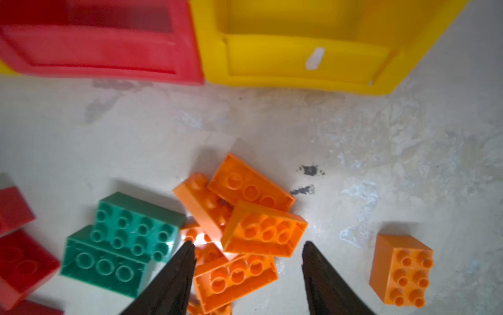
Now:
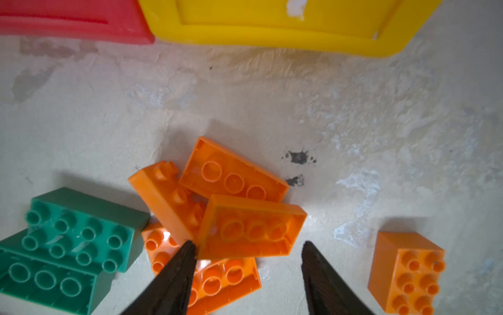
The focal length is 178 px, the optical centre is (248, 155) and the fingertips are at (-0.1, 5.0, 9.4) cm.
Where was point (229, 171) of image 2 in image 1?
[247, 182]
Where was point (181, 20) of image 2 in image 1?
[229, 72]
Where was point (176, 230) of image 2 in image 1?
[210, 229]
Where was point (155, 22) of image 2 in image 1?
[210, 73]
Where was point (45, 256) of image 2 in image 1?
[108, 247]
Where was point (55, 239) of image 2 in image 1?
[114, 233]
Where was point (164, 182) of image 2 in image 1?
[198, 190]
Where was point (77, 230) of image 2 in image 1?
[133, 227]
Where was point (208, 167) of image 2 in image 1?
[232, 177]
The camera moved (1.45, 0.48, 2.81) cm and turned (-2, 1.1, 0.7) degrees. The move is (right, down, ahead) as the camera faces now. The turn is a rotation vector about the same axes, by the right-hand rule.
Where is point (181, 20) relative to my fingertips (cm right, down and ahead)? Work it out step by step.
Same point in image 1: (229, 72)
Lens distortion: small
Without the rotation = (229, 72) rotated by (2, -1.1, -0.7) degrees = (224, 64)
Disparity in y = 64 − 20 = 44 px
Pixels from centre = 64 − 155 = -91 px
Depth = (focal length × move down − pixels from centre × move ahead) / disparity = (178 × 0.48 − (-91) × 2.81) / 44 = (85.44 − (-255.71)) / 44 = 341.15 / 44 = 7.8 cm
Right of the camera ≈ -2.9 cm
Down from the camera ≈ -5.5 cm
From the fingertips = (right, down, depth) − fingertips = (-2.9, -5.5, 7.8) − (-0.1, 5.0, 9.4) = (-2.8, -10.5, -1.6) cm
Would closing now pinch that exact spot? no
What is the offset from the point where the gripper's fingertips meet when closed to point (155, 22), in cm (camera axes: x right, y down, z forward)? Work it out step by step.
Same point in image 1: (210, 73)
Lens distortion: small
Without the rotation = (210, 73) rotated by (2, -1.1, -0.7) degrees = (205, 65)
Disparity in x = 205 − 155 = 50 px
Pixels from centre = 205 − 248 = -43 px
Depth = (focal length × move right − pixels from centre × move ahead) / disparity = (178 × 1.45 − (-43) × 2.81) / 50 = (258.1 − (-120.83)) / 50 = 378.93 / 50 = 7.6 cm
Right of the camera ≈ -4.0 cm
Down from the camera ≈ -5.3 cm
From the fingertips = (right, down, depth) − fingertips = (-4.0, -5.3, 7.6) − (-0.1, 5.0, 9.4) = (-3.9, -10.3, -1.8) cm
Would closing now pinch that exact spot? no
